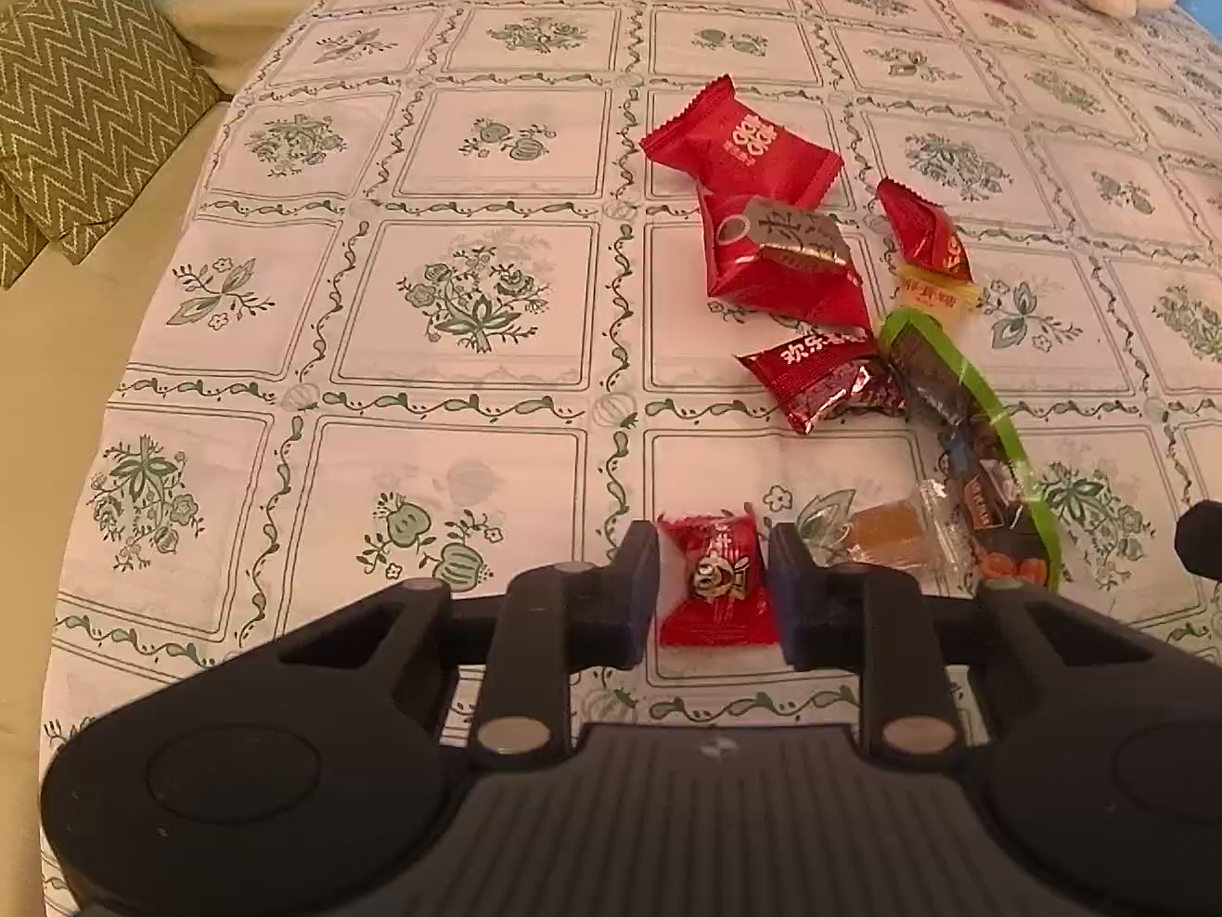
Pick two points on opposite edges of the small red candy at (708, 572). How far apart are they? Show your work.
Physical size ≈ 3.3 cm
Edge pixels: (701, 516), (719, 645)
Size in pixels = √((719 - 701)² + (645 - 516)²) = 130 px
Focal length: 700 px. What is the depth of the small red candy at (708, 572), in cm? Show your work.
Depth = focal length · physical size / size in pixels = 700 · 3.3 / 130 = 17.8 cm
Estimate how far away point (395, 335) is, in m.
0.21
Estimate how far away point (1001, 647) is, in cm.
7.8
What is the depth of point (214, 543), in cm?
16.3
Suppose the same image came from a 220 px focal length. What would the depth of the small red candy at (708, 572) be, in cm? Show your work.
Depth = focal length · physical size / size in pixels = 220 · 3.3 / 130 = 5.6 cm
